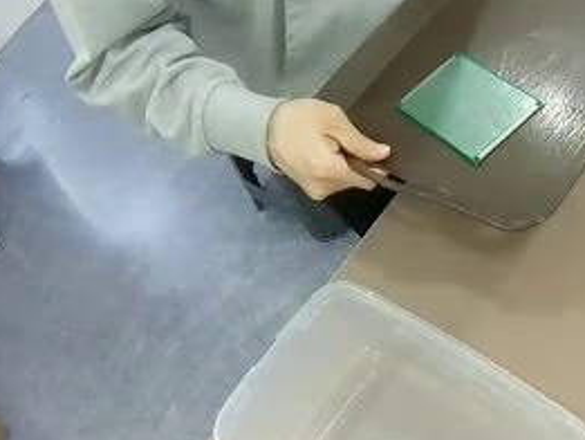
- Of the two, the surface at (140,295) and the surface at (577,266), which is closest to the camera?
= surface at (577,266)
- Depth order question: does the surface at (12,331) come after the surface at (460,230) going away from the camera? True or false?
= true
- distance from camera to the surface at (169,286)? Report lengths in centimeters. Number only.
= 221
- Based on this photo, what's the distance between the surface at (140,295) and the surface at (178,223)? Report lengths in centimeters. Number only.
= 24
